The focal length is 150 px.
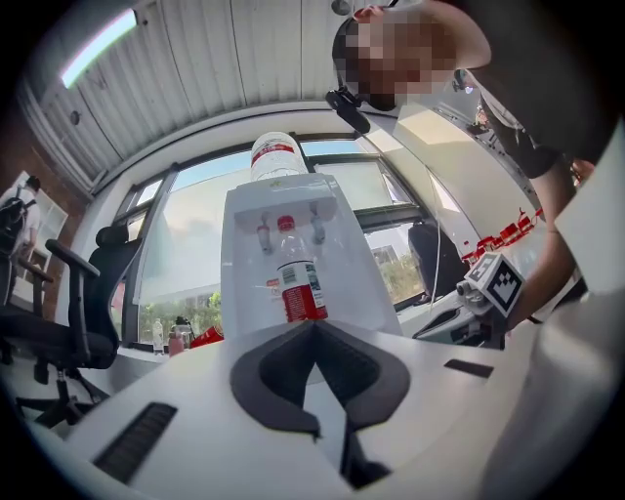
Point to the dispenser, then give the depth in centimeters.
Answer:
(246, 281), 24.6 centimeters

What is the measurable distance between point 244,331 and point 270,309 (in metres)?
0.06

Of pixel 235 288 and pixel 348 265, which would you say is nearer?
pixel 235 288

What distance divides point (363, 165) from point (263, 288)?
164.9cm

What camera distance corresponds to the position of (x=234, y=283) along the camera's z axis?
0.776 feet

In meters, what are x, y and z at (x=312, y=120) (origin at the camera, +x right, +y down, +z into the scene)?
(0.010, -1.601, 1.489)

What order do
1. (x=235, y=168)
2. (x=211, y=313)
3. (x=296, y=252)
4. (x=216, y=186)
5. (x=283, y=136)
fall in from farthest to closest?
(x=235, y=168) → (x=216, y=186) → (x=211, y=313) → (x=283, y=136) → (x=296, y=252)

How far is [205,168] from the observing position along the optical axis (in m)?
1.45

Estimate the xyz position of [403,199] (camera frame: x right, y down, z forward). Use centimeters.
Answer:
(87.8, -46.9, 122.5)

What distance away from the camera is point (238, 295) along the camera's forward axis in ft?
0.76

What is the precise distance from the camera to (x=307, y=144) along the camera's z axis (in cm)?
164.2

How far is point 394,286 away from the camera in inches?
37.15

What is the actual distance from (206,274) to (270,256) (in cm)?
88.2

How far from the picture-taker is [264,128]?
144.4cm

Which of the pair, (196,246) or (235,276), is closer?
(235,276)

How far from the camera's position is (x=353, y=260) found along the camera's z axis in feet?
0.92

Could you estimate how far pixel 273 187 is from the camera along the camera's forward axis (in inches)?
13.17

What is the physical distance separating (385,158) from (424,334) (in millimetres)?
1749
